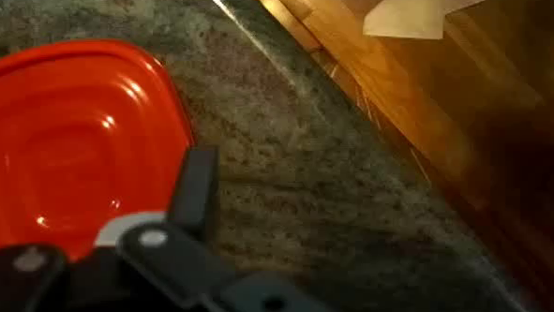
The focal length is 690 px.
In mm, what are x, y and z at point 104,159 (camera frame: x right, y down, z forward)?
(-105, 2, 419)

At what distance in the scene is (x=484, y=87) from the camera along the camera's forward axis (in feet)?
4.161

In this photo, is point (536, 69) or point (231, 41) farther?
point (536, 69)

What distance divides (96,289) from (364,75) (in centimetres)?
121.7

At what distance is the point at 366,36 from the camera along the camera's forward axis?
128.7cm

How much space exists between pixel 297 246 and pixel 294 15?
3.055ft

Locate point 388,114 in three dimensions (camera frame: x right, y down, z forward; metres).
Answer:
(0.212, -0.079, 1.307)

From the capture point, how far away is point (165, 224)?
0.121 meters

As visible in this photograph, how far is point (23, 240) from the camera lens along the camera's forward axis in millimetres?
431

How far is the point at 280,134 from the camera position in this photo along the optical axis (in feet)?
1.353

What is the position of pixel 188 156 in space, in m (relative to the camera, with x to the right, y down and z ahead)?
(-0.019, 0.000, 0.151)

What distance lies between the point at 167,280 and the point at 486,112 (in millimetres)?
1240

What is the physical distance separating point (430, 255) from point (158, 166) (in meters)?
0.171

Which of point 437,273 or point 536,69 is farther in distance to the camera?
point 536,69

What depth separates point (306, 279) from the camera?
42.7cm

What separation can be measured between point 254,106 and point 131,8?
95 millimetres

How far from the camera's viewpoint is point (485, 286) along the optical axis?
41.8cm

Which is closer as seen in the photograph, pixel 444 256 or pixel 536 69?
pixel 444 256

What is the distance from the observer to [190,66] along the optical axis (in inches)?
16.18

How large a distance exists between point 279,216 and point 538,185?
83.8 cm

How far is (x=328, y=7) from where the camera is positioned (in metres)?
1.285
